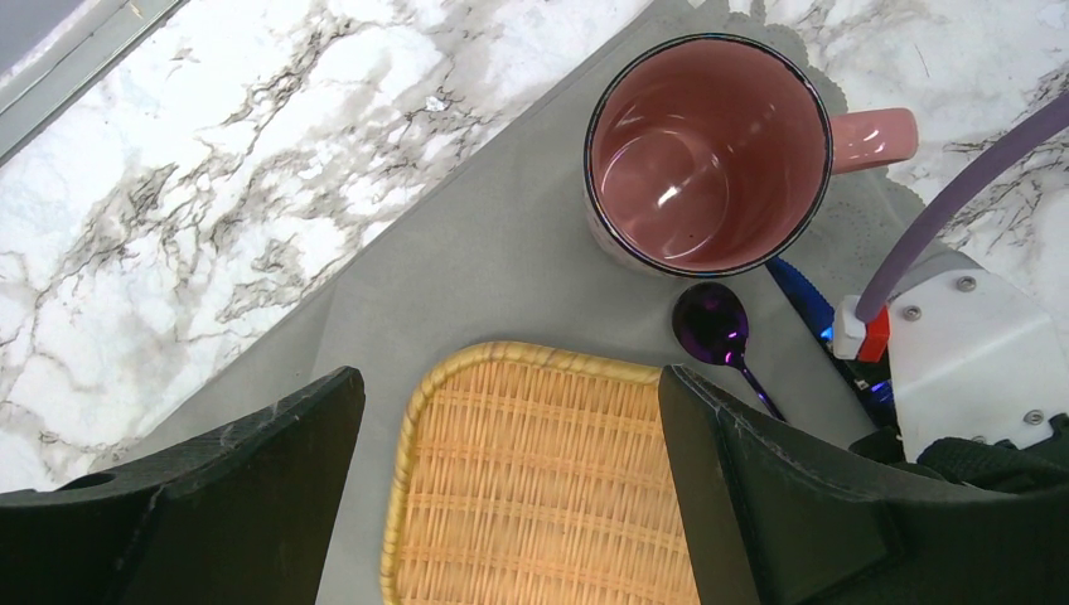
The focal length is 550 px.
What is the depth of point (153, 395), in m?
0.352
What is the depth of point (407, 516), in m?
0.315
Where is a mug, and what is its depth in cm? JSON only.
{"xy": [717, 148], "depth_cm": 29.3}
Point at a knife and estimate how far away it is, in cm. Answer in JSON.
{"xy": [878, 403], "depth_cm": 30.3}
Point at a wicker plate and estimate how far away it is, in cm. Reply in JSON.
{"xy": [532, 519], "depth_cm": 32.2}
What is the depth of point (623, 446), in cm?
31.2
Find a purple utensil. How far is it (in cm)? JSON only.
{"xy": [710, 324], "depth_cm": 29.0}
